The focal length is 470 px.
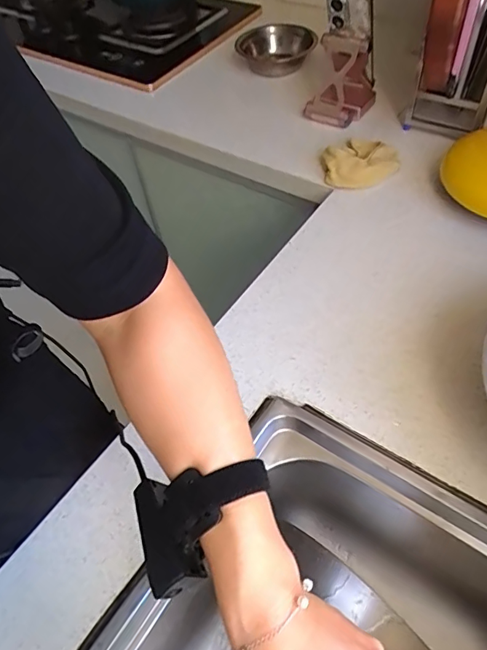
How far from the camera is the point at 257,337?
0.595m

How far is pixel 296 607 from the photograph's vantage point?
26.0cm

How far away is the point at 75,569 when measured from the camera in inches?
17.49

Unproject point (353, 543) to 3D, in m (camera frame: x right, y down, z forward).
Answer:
(0.138, 0.273, 0.586)

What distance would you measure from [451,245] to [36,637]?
0.652 meters

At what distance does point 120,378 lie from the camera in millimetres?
309

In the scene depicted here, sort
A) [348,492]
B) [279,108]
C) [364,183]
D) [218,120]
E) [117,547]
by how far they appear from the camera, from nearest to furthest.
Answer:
[117,547], [348,492], [364,183], [279,108], [218,120]

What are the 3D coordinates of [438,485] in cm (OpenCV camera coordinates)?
(19.3, 15.9, 46.5)

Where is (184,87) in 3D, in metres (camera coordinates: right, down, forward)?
(-0.136, -0.542, 1.072)

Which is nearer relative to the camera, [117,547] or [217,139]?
[117,547]

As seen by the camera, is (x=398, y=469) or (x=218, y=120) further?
(x=218, y=120)

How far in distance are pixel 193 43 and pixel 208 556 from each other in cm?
118.7

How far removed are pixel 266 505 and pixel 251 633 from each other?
0.217 ft

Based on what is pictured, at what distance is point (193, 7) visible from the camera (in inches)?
43.70

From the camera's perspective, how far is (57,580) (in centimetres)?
43.9

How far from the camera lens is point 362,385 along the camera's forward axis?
535mm

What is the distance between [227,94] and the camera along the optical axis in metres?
1.024

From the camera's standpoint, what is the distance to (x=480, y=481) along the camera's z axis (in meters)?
0.465

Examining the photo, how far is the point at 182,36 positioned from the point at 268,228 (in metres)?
0.590

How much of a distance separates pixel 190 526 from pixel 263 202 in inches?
27.80

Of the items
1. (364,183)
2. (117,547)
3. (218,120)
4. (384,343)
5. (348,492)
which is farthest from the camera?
(218,120)

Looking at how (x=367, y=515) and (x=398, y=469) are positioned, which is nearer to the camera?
(x=398, y=469)

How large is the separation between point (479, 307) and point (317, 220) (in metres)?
0.269
